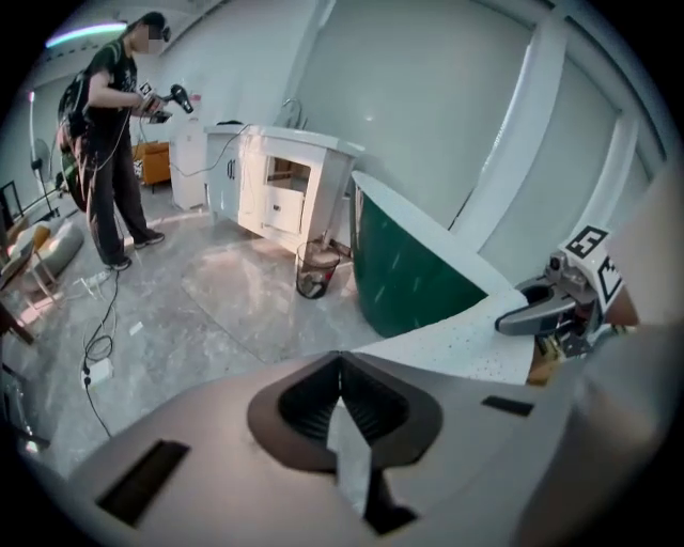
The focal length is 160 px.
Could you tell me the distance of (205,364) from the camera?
1.595 ft

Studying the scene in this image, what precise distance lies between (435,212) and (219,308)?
153.5 cm

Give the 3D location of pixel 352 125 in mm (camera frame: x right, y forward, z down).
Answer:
(75, 953, -1113)

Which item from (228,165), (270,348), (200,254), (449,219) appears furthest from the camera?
(449,219)

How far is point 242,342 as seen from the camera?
0.617 m

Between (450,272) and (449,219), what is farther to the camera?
(449,219)

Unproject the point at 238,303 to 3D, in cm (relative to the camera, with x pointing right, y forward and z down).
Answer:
(-53.5, 74.5, 15.8)

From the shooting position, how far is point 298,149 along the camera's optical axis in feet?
2.017

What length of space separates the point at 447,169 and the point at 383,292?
1042 millimetres

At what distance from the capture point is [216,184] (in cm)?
87.9

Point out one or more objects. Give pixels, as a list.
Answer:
- mat (350, 454)
- white vanity (283, 187)

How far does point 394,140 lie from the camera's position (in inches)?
36.38

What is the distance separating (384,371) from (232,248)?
49.57 inches

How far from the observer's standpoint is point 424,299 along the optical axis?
0.520m

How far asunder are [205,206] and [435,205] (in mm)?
2146

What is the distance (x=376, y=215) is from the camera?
0.479 meters

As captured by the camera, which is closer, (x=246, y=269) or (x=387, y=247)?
(x=387, y=247)

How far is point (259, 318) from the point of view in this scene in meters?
0.727
